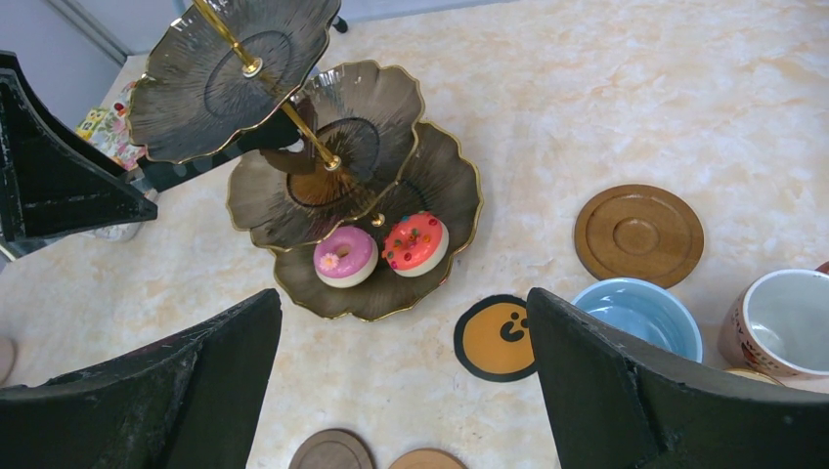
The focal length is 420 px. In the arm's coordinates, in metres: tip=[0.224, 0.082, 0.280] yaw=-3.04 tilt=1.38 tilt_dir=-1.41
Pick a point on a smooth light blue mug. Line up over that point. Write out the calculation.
Smooth light blue mug: at (635, 315)
Going straight down, the gripper lands at: (495, 400)
Offset right in the picture ≈ 0.127 m
Offset up in the picture ≈ 0.058 m
Picture right, in the arm's axes = (cos(yaw), sin(yaw)) = (cos(-3.04), sin(-3.04)) = (-0.995, -0.101)
Picture up, in the arm's axes = (-sin(yaw), cos(yaw)) = (0.101, -0.995)
Move = offset right * picture right + offset up * picture up = 0.127 * (-0.995, -0.101) + 0.058 * (0.101, -0.995) = (-0.121, -0.071) m
Goal = tip + move = (0.224, 0.082) + (-0.121, -0.071) = (0.103, 0.011) m
Length of the move = sqrt((-0.121)^2 + (-0.071)^2) = 0.140 m
Already lined up (within 0.02 m)? 0.140 >= 0.02, so no
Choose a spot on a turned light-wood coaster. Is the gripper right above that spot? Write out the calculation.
Turned light-wood coaster: at (638, 234)
Going straight down, the gripper lands at: (495, 400)
Offset right in the picture ≈ 0.151 m
Offset up in the picture ≈ 0.140 m
Picture right, in the arm's axes = (cos(yaw), sin(yaw)) = (cos(-3.04), sin(-3.04)) = (-0.995, -0.101)
Picture up, in the arm's axes = (-sin(yaw), cos(yaw)) = (0.101, -0.995)
Move = offset right * picture right + offset up * picture up = 0.151 * (-0.995, -0.101) + 0.140 * (0.101, -0.995) = (-0.136, -0.155) m
Goal = tip + move = (0.224, 0.082) + (-0.136, -0.155) = (0.088, -0.073) m
Length of the move = sqrt((-0.136)^2 + (-0.155)^2) = 0.206 m
Lined up (within 0.02 m)? 0.206 >= 0.02, so no
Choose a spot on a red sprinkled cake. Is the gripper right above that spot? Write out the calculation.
Red sprinkled cake: at (414, 243)
Going straight down, the gripper lands at: (495, 400)
Offset right in the picture ≈ -0.058 m
Offset up in the picture ≈ 0.142 m
Picture right, in the arm's axes = (cos(yaw), sin(yaw)) = (cos(-3.04), sin(-3.04)) = (-0.995, -0.101)
Picture up, in the arm's axes = (-sin(yaw), cos(yaw)) = (0.101, -0.995)
Move = offset right * picture right + offset up * picture up = -0.058 * (-0.995, -0.101) + 0.142 * (0.101, -0.995) = (0.072, -0.135) m
Goal = tip + move = (0.224, 0.082) + (0.072, -0.135) = (0.296, -0.053) m
Length of the move = sqrt(0.072^2 + (-0.135)^2) = 0.153 m
Lined up (within 0.02 m)? 0.153 >= 0.02, so no
